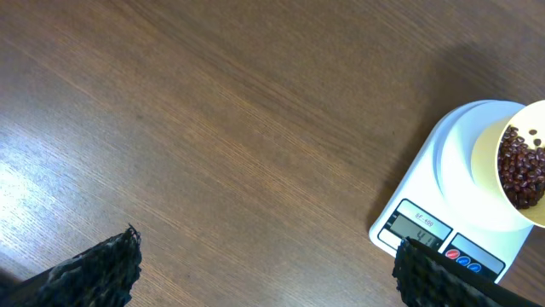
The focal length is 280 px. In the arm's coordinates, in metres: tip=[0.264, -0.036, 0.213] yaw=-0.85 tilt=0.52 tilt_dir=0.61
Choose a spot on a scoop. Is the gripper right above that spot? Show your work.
Scoop: at (481, 160)
Spot straight below the gripper: (259, 195)
Offset right in the picture ≈ 0.219 m
Offset up in the picture ≈ 0.039 m
Picture right, in the arm's axes = (cos(yaw), sin(yaw)) = (cos(-0.85), sin(-0.85)) = (0.660, -0.751)
Picture up, in the arm's axes = (-sin(yaw), cos(yaw)) = (0.751, 0.660)
Move = offset right * picture right + offset up * picture up = 0.219 * (0.660, -0.751) + 0.039 * (0.751, 0.660) = (0.174, -0.139) m
Target = tip + move = (0.264, -0.036) + (0.174, -0.139) = (0.438, -0.175) m
Length of the move = sqrt(0.174^2 + (-0.139)^2) = 0.223 m
Lined up (within 0.02 m)? 0.223 >= 0.02, so no
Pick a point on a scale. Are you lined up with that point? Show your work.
Scale: at (436, 212)
Spot straight below the gripper: (259, 195)
Offset right in the picture ≈ 0.197 m
Offset up in the picture ≈ -0.018 m
Picture right, in the arm's axes = (cos(yaw), sin(yaw)) = (cos(-0.85), sin(-0.85)) = (0.660, -0.751)
Picture up, in the arm's axes = (-sin(yaw), cos(yaw)) = (0.751, 0.660)
Move = offset right * picture right + offset up * picture up = 0.197 * (0.660, -0.751) + (-0.018) * (0.751, 0.660) = (0.117, -0.160) m
Target = tip + move = (0.264, -0.036) + (0.117, -0.160) = (0.381, -0.196) m
Length of the move = sqrt(0.117^2 + (-0.160)^2) = 0.198 m
Lined up (within 0.02 m)? 0.198 >= 0.02, so no
